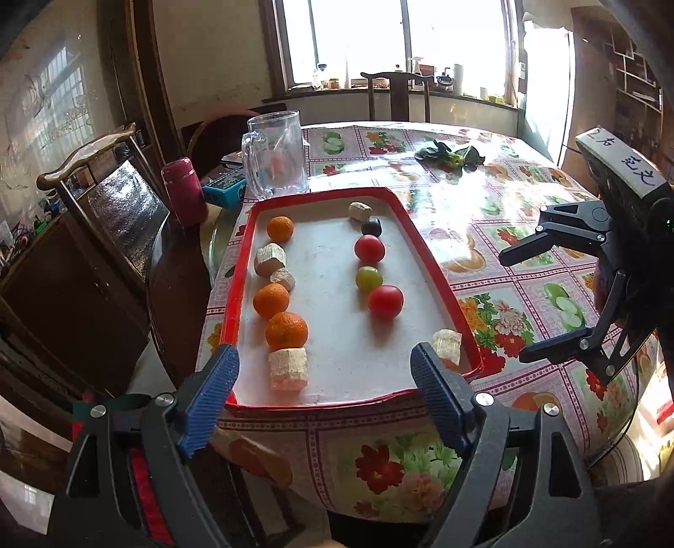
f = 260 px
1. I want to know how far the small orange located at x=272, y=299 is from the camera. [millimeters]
About 235 mm
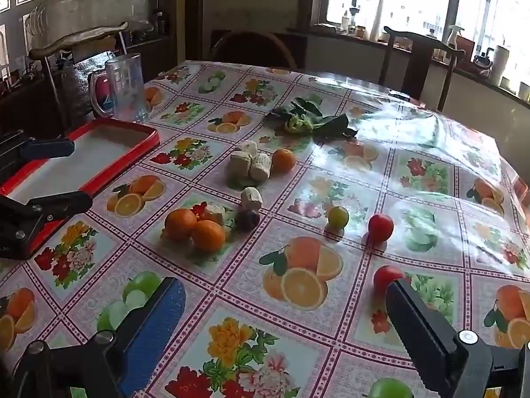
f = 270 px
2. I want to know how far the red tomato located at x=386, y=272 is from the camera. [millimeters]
About 251 mm
